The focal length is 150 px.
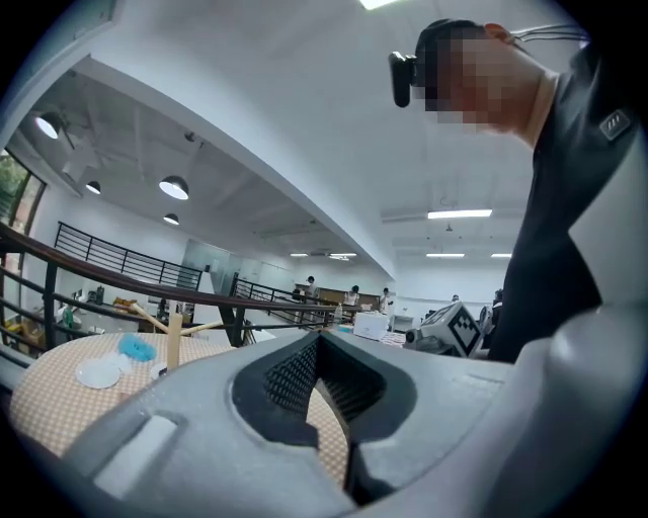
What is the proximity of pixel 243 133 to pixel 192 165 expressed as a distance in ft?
11.971

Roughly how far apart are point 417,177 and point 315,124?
224.5 centimetres

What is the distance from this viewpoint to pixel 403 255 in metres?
6.051

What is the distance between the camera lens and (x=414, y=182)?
278.0 centimetres

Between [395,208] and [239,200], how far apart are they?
4834mm

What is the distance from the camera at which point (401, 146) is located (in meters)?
2.093

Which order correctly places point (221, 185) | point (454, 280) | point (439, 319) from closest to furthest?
point (439, 319) < point (221, 185) < point (454, 280)

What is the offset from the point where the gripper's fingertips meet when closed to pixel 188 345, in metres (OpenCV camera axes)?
(-0.674, 0.402, 0.461)

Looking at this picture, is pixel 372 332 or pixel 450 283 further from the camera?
pixel 450 283

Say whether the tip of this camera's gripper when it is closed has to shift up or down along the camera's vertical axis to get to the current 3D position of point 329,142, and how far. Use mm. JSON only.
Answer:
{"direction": "up", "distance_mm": 1903}

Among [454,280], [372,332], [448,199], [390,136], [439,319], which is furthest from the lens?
[454,280]

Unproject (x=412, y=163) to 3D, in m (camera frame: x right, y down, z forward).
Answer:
(1.749, -1.758, 2.360)

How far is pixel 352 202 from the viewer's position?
8.879ft

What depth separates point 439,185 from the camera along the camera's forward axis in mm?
2601

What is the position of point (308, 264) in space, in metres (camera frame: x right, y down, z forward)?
(-0.551, 0.393, 7.361)

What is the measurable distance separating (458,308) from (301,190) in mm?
1657

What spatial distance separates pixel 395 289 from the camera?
578.3 cm

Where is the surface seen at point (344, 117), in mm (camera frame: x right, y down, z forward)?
(384, -2126, 1850)

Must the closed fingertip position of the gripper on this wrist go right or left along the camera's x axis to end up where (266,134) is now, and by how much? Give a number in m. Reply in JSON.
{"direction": "left", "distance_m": 0.517}

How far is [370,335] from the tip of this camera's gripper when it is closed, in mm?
1685

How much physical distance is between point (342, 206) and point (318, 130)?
4.084ft

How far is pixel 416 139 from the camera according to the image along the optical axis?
6.207ft

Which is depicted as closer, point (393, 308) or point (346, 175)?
point (346, 175)

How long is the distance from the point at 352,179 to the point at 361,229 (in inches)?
39.16

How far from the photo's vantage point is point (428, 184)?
2695 mm

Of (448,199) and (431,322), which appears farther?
(448,199)

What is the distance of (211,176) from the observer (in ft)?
11.406
